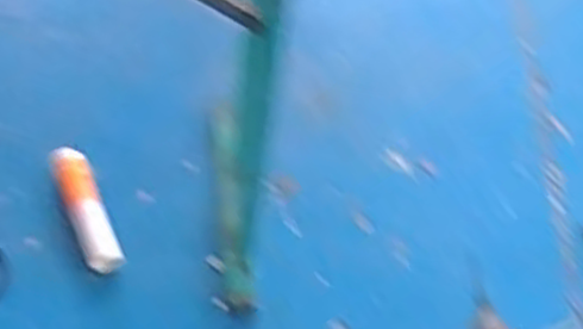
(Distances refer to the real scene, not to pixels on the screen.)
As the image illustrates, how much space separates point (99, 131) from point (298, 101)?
1.215 ft

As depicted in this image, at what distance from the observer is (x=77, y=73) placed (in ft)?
5.78

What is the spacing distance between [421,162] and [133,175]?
1.721 feet

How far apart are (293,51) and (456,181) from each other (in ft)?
1.26

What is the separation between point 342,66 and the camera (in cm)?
173.5

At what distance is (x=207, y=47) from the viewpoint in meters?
1.75

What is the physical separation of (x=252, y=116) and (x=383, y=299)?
1.331ft

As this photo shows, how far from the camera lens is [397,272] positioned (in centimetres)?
157.9

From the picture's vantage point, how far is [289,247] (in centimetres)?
159.0

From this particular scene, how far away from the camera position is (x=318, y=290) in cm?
155.8

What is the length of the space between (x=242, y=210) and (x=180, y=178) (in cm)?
12.8

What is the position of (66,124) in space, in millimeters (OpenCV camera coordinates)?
(-417, -74, 1668)

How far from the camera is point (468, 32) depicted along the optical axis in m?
1.85

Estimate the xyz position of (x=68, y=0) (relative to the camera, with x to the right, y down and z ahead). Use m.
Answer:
(-0.459, -0.337, 1.862)

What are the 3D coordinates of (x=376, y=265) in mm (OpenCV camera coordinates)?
(147, 174, 1588)

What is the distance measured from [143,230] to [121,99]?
11.34 inches

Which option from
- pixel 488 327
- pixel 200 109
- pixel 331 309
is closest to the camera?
pixel 488 327

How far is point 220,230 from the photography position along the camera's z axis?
61.98 inches

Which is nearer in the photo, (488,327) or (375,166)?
(488,327)

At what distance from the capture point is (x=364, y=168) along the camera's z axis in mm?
1661

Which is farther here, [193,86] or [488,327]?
[193,86]

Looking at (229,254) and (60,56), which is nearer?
(229,254)

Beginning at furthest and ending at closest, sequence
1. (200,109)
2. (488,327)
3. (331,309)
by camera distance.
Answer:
(200,109)
(331,309)
(488,327)
